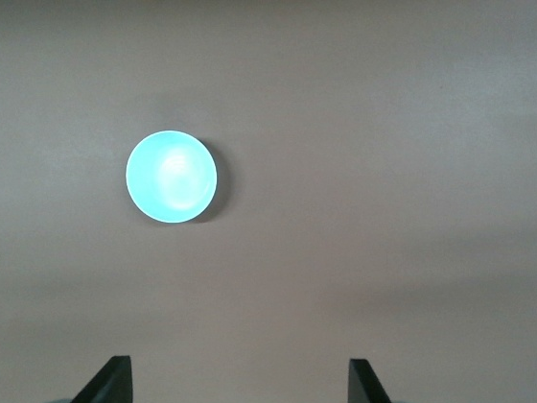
Question: Teleop here, how wide is the blue bowl at (172, 177) so I can set the jaws?
Answer: 0.122 meters or so.

